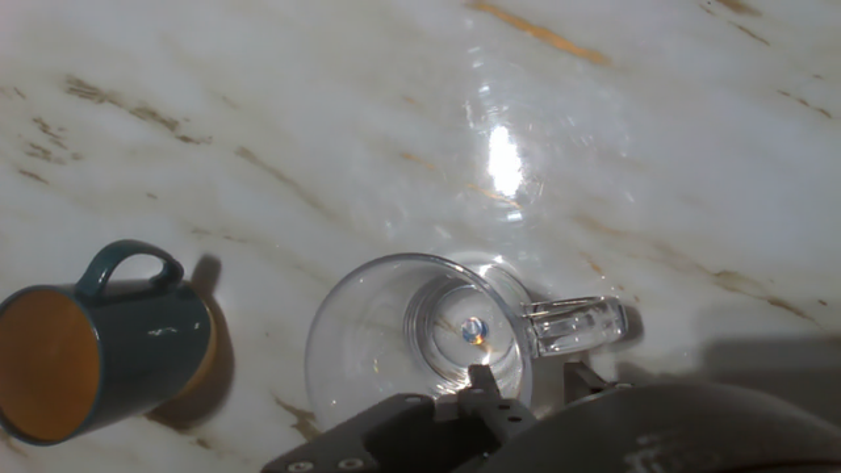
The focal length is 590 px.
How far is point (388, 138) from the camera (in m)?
0.370
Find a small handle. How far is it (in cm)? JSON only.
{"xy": [124, 248], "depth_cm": 32.8}
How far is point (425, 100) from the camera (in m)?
0.364
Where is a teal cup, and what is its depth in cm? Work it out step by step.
Position in the image: (109, 340)
Edges: (63, 285), (129, 415)
Span in pixels = sqrt((129 - 63)^2 + (415 - 285)^2) = 146 px
Actual span: about 8.0 cm
Distance from the camera = focal length * actual span / span in pixels = 590 * 8.0 / 146 = 32.3 cm
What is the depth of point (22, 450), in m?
0.446
